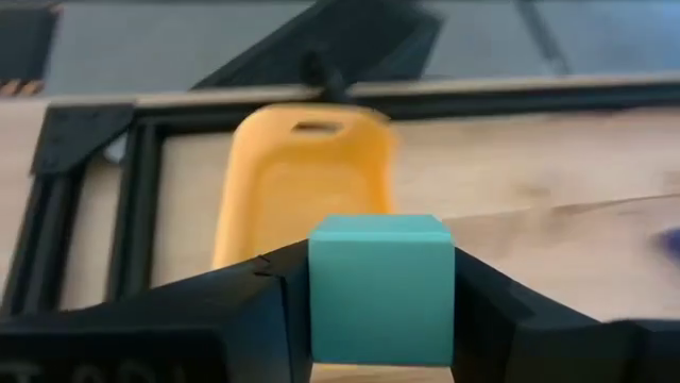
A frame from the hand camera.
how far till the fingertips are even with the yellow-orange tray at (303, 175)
Looking down the gripper's axis, the fingertips are behind the yellow-orange tray at (303, 175) by 16 centimetres.

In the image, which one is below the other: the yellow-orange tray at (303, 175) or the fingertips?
The fingertips appear below the yellow-orange tray at (303, 175) in the image.

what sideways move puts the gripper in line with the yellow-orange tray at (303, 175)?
I need to move sideways to line up with the yellow-orange tray at (303, 175), and the move is 4 centimetres left.

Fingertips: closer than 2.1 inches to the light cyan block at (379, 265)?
yes

